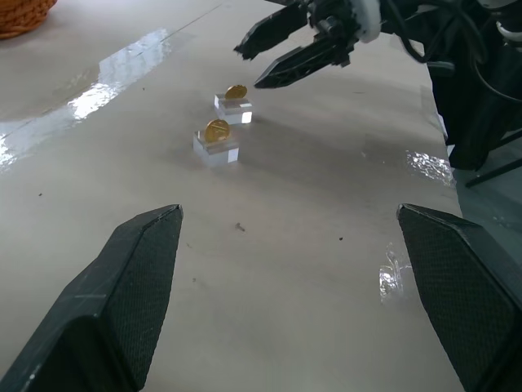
* **the coins width across:** 2.0 centimeters
* **camera range to the coins:** 26.2 centimeters
